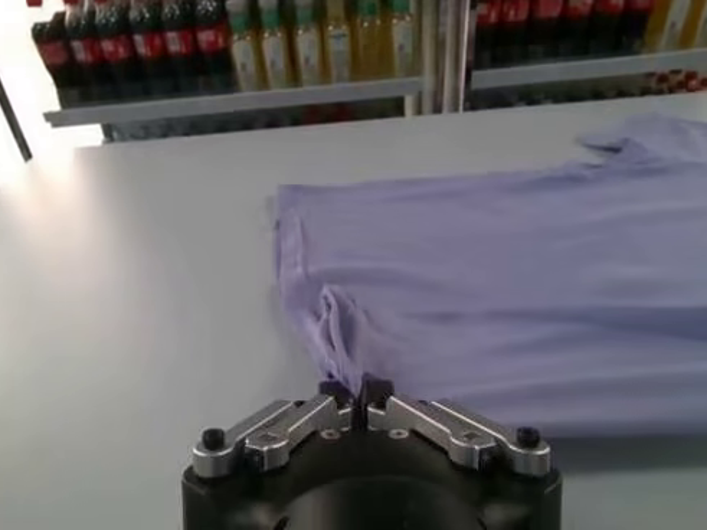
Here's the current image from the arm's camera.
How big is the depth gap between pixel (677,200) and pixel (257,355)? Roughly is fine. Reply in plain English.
From the camera, pixel (677,200) is more distant than pixel (257,355) by 13 cm.
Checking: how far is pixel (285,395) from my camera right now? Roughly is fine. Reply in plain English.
The distance from the camera to pixel (285,395) is 26 cm.
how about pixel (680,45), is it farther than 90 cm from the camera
Yes
